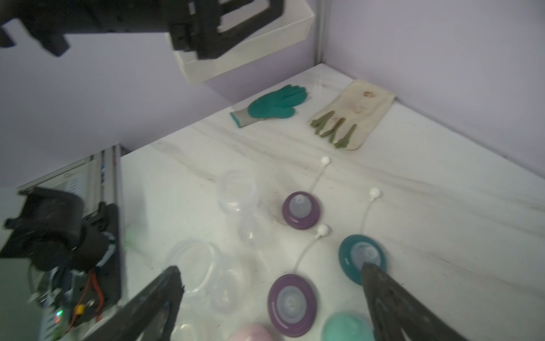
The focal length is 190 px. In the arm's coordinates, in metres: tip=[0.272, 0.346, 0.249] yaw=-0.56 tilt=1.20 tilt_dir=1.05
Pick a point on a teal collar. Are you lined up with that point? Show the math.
Teal collar: pixel (362, 256)
Going straight down, the gripper lands at: (286, 322)
Error right in the image ~ 0.115 m
Error up in the image ~ 0.070 m
Image right, in the arm's axes = (cos(yaw), sin(yaw)) = (cos(-0.56), sin(-0.56)) = (0.847, -0.531)
Image up, in the arm's axes = (-sin(yaw), cos(yaw)) = (0.531, 0.847)
Move = error right * image right + error up * image up = 0.115 * (0.847, -0.531) + 0.070 * (0.531, 0.847) = (0.135, -0.002) m
Target = tip + move = (0.272, 0.346) + (0.135, -0.002) = (0.407, 0.344) m
Distance to move = sqrt(0.135**2 + (-0.002)**2) = 0.135 m
Lined up (within 0.02 m)? 0.135 >= 0.02, so no
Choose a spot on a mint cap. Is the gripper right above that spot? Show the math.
Mint cap: pixel (345, 327)
Going straight down, the gripper lands at: (286, 322)
Error right in the image ~ 0.072 m
Error up in the image ~ -0.006 m
Image right, in the arm's axes = (cos(yaw), sin(yaw)) = (cos(-0.56), sin(-0.56)) = (0.847, -0.531)
Image up, in the arm's axes = (-sin(yaw), cos(yaw)) = (0.531, 0.847)
Move = error right * image right + error up * image up = 0.072 * (0.847, -0.531) + (-0.006) * (0.531, 0.847) = (0.058, -0.043) m
Target = tip + move = (0.272, 0.346) + (0.058, -0.043) = (0.330, 0.303) m
Distance to move = sqrt(0.058**2 + (-0.043)**2) = 0.072 m
Lined up (within 0.02 m)? 0.072 >= 0.02, so no
